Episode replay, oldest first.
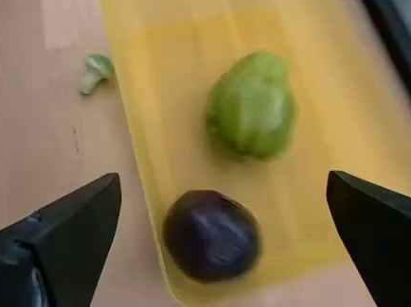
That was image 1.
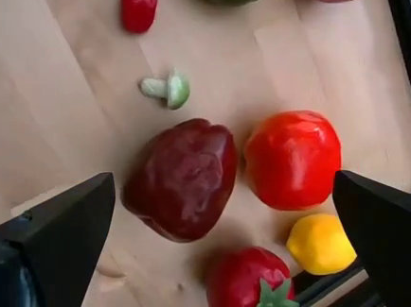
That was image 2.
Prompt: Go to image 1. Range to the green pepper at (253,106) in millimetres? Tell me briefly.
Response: Estimated at 230 millimetres.

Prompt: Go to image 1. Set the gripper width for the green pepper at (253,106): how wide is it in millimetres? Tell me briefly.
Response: Something like 69 millimetres.

